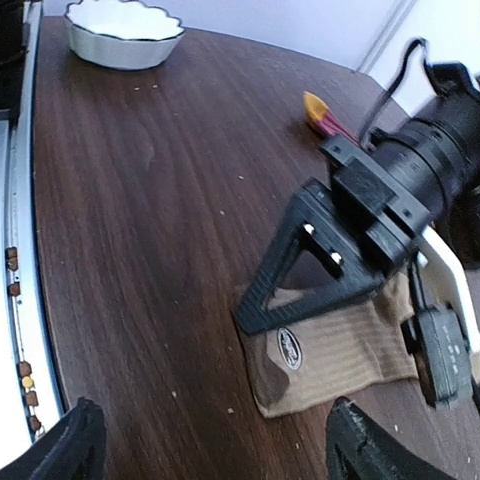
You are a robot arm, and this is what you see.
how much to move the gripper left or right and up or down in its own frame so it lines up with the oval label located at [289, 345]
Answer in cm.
5.0 cm to the right and 6.1 cm down
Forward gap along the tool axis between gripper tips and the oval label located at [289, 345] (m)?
0.101 m
